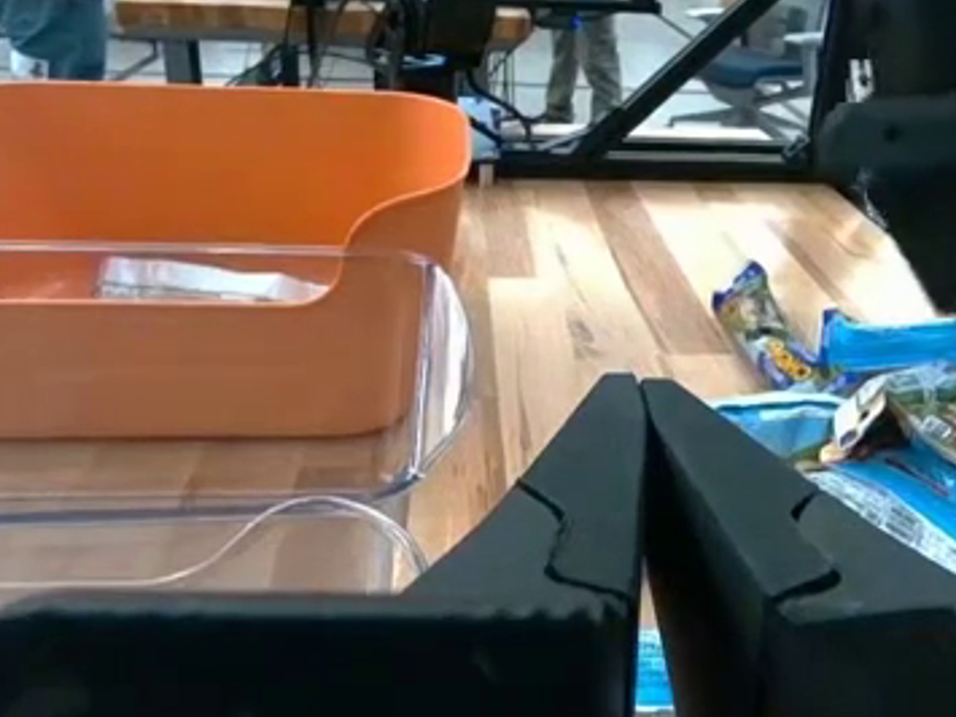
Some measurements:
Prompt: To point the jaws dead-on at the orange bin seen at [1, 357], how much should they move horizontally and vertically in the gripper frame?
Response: It's 24.0 centimeters to the left and 9.5 centimeters down in the gripper's frame.

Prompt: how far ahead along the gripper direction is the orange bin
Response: 21.7 centimeters from the fingertips.

